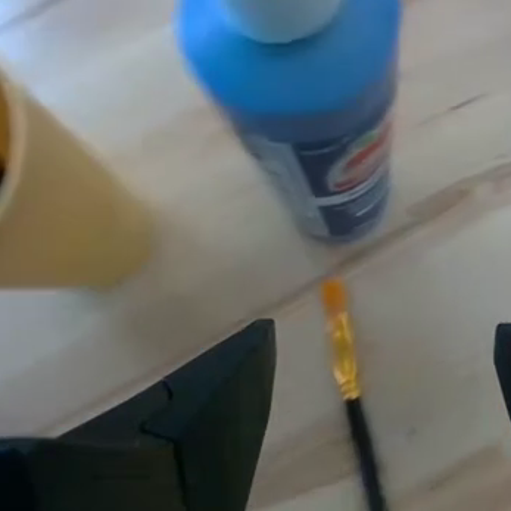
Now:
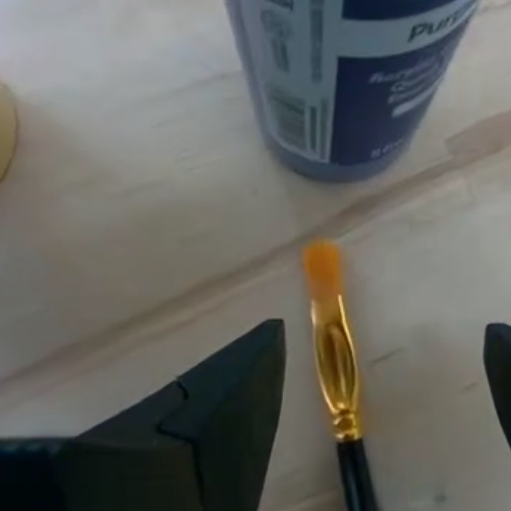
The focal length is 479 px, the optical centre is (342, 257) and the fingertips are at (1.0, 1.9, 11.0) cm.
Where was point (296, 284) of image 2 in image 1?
[317, 307]
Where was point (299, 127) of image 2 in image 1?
[308, 222]
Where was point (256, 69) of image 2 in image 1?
[279, 192]
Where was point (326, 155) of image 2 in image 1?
[326, 233]
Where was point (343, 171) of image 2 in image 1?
[341, 237]
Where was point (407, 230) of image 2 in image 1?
[387, 267]
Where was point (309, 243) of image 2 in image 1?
[325, 281]
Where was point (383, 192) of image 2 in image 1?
[369, 245]
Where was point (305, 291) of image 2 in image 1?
[322, 310]
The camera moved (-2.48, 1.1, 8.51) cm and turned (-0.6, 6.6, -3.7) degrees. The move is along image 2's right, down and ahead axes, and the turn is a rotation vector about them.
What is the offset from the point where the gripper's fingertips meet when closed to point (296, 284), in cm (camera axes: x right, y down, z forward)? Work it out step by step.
Match in image 1: (317, 307)
Lens distortion: small
Corrected for the turn = (317, 307) rotated by (0.6, -6.6, 3.7) degrees = (258, 299)
Parallax in x = 258 − 296 = -38 px
Pixels from centre = 258 − 342 = -84 px
Depth = (focal length × move right − pixels from centre × move ahead) ÷ parallax = (479 × (-2.48) − (-84) × 8.51) ÷ (-38) = (-1187.92 − (-714.84)) ÷ (-38) = -473.08 ÷ (-38) = 12.4 cm
Right of the camera = (x − centre x) × depth ÷ focal length = (296 − 342) × 12.4 ÷ 479 = -1.2 cm
Down from the camera = (y − centre y) × depth ÷ focal length = (284 − 257) × 12.4 ÷ 479 = 0.7 cm
Offset = (right, down, depth) − fingertips = (-1.2, 0.7, 12.4) − (1.0, 1.9, 11.0) = (-2.2, -1.2, 1.4) cm
Between the fingers? no
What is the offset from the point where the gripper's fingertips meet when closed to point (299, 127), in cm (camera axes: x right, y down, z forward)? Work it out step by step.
Match in image 1: (308, 222)
Lens distortion: small
Corrected for the turn = (308, 222) rotated by (0.6, -6.6, 3.7) degrees = (254, 212)
Parallax in y = 212 − 127 = 85 px
Pixels from centre = 212 − 257 = -45 px
Depth = (focal length × move down − pixels from centre × move ahead) ÷ parallax = (479 × 1.1 − (-45) × 8.51) ÷ 85 = (526.9 − (-382.95)) ÷ 85 = 909.85 ÷ 85 = 10.7 cm
Right of the camera = (x − centre x) × depth ÷ focal length = (299 − 342) × 10.7 ÷ 479 = -1.0 cm
Down from the camera = (y − centre y) × depth ÷ focal length = (127 − 257) × 10.7 ÷ 479 = -2.9 cm
Offset = (right, down, depth) − fingertips = (-1.0, -2.9, 10.7) − (1.0, 1.9, 11.0) = (-2.0, -4.8, -0.3) cm
Between the fingers? no
